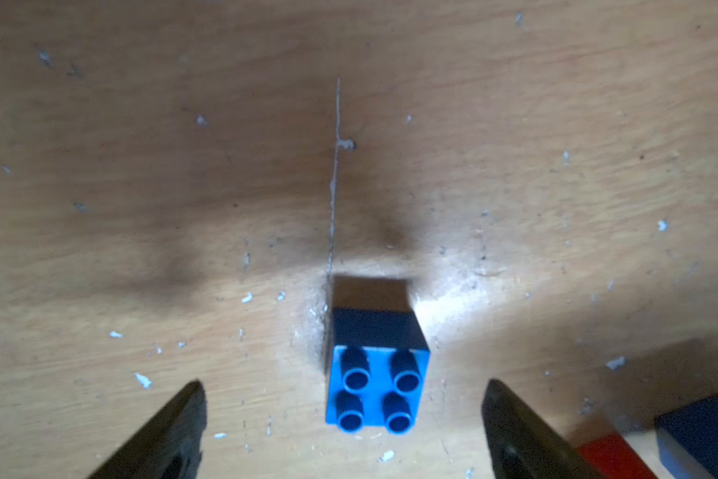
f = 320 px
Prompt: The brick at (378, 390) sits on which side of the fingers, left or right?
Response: right

